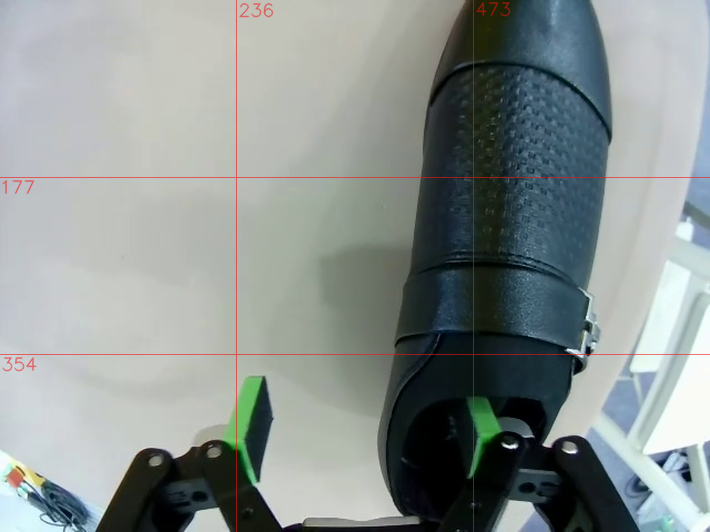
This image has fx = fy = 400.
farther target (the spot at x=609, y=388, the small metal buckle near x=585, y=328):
The spot at x=609, y=388
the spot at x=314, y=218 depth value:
20 centimeters
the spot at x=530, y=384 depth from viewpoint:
12 centimeters
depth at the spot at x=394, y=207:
19 centimeters
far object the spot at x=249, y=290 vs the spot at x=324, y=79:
The spot at x=249, y=290
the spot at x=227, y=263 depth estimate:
22 centimeters
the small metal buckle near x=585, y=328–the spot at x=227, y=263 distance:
18 centimeters
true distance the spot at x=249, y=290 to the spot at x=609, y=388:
24 centimeters
